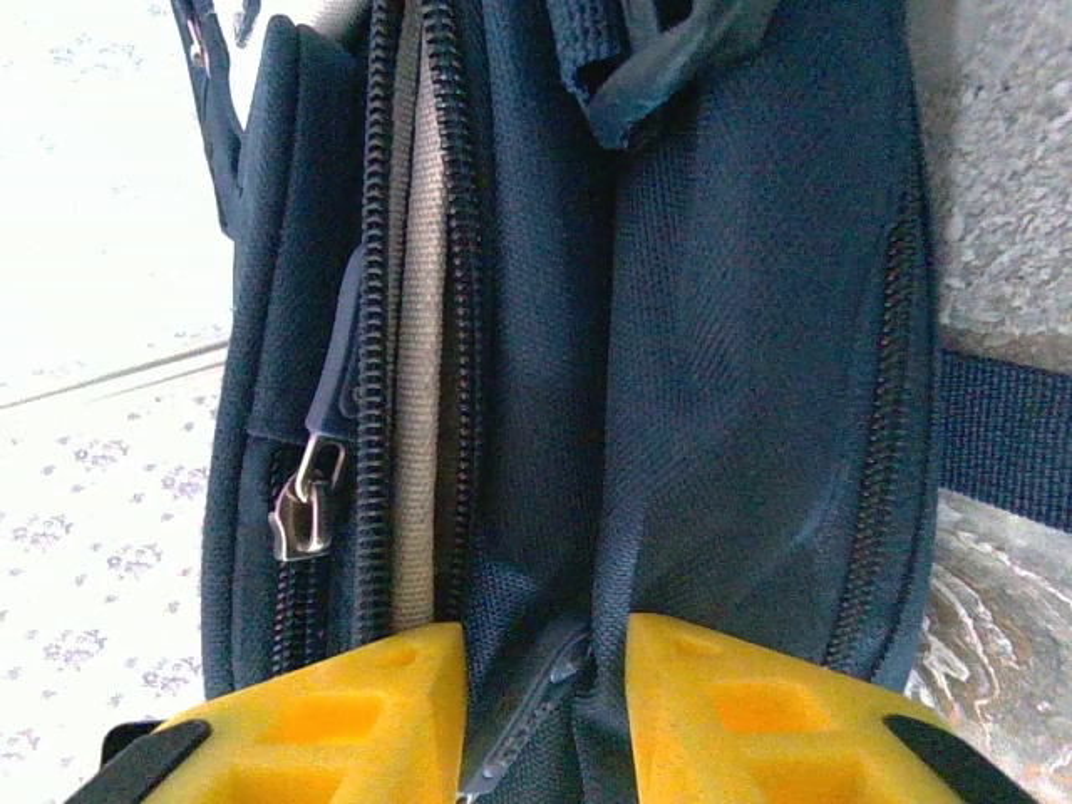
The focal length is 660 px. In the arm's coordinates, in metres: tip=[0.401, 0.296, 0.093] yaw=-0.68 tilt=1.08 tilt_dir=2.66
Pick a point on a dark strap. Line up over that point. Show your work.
Dark strap: pixel (1007, 411)
Going straight down, the gripper lands at: (546, 650)
Gap right in the picture ≈ 0.013 m
Gap up in the picture ≈ 0.026 m
Picture right, in the arm's axes = (cos(yaw), sin(yaw)) = (cos(-0.68), sin(-0.68)) = (0.778, -0.629)
Picture up, in the arm's axes = (-sin(yaw), cos(yaw)) = (0.629, 0.778)
Move = gap right × picture right + gap up × picture up = 0.013 × (0.778, -0.629) + 0.026 × (0.629, 0.778) = (0.026, 0.012) m
New position = tip + move = (0.401, 0.296) + (0.026, 0.012) = (0.427, 0.308) m
Length of the move = √(0.026² + 0.012²) = 0.029 m
Already lined up (within 0.02 m)? 0.029 ≥ 0.02, so no
